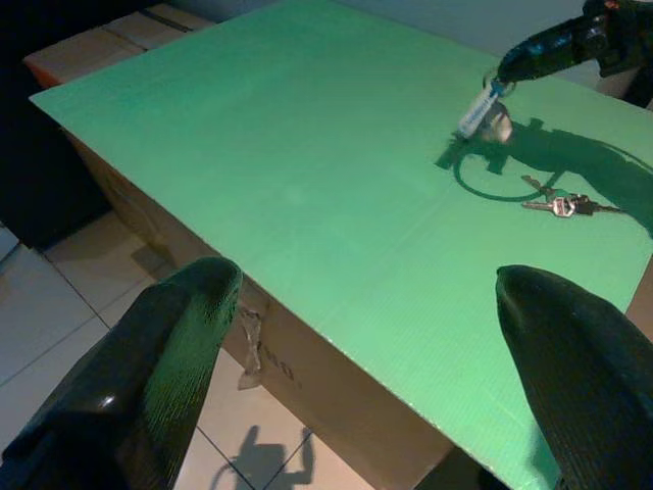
[request] I'm wondering how far the point at (x=568, y=301) is from the point at (x=622, y=242). Use mm. No need to be exact.
[reply] 343 millimetres
[request] What distance is there between the point at (x=404, y=353) and the point at (x=524, y=366) in mm? No need to be exact.
[reply] 201 millimetres
[request] How far into the scene is the point at (x=568, y=301), counting from the camera in mm? No need to be exact.
[reply] 77 millimetres
[request] I want to know how far the point at (x=404, y=353) is from the camera. Use mm. No need to be exact.
[reply] 282 millimetres
[request] Let me know the depth of the point at (x=553, y=215). Use mm. No need to be exact.
[reply] 366 millimetres
[request] depth from camera for the point at (x=342, y=211)
Use mm. No need to be exact.
[reply] 360 millimetres
